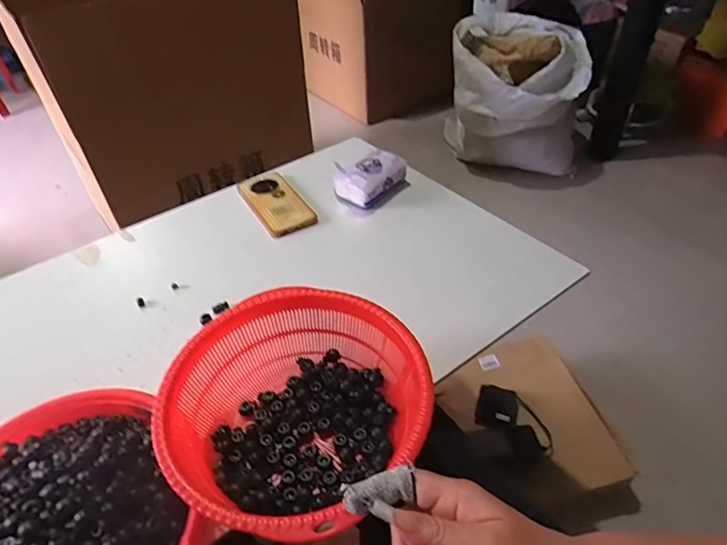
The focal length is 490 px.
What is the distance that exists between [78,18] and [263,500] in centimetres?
114.7

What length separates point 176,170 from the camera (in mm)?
1269

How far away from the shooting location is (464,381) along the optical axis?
102.1 cm

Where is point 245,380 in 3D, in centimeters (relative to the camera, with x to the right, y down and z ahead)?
(-12.5, 11.4, 50.8)

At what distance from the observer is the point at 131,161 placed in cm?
119.1

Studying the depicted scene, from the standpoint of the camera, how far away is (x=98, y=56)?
111.4 cm

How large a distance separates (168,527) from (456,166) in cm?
168.3

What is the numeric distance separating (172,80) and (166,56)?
0.181 ft

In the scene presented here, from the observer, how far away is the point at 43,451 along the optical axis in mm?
459

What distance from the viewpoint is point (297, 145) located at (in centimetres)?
140.0

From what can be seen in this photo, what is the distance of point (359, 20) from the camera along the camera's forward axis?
181.2 cm

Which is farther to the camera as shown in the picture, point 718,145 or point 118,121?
point 718,145

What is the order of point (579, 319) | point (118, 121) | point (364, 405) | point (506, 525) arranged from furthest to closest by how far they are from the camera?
point (579, 319), point (118, 121), point (364, 405), point (506, 525)

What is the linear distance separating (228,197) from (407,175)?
30.0cm

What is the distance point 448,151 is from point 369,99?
0.415m

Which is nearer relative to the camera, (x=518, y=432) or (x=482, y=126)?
(x=518, y=432)

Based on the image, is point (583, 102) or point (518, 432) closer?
point (518, 432)

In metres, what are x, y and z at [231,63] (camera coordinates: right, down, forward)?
(-0.341, -0.536, 1.256)

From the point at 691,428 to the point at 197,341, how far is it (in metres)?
1.371

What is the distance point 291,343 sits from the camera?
532mm

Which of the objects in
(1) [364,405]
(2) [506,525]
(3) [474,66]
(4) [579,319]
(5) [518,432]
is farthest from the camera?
(4) [579,319]

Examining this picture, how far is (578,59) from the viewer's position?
1.498m

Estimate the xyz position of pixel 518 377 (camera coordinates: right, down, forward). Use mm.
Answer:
(314, 213, 992)
